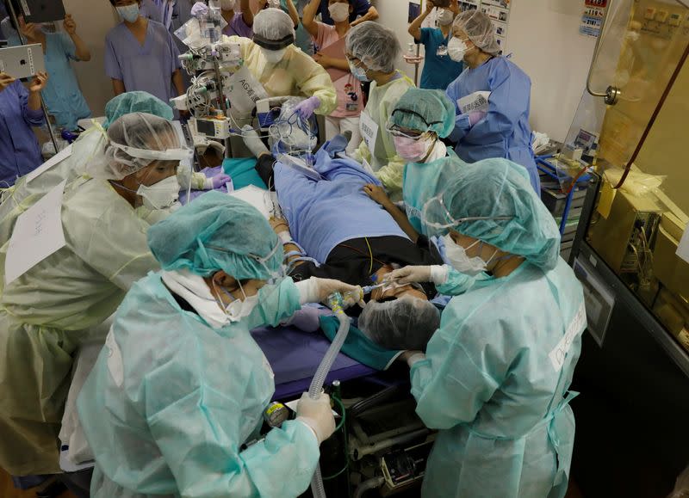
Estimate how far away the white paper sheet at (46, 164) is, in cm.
189.2
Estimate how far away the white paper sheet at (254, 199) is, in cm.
247.1
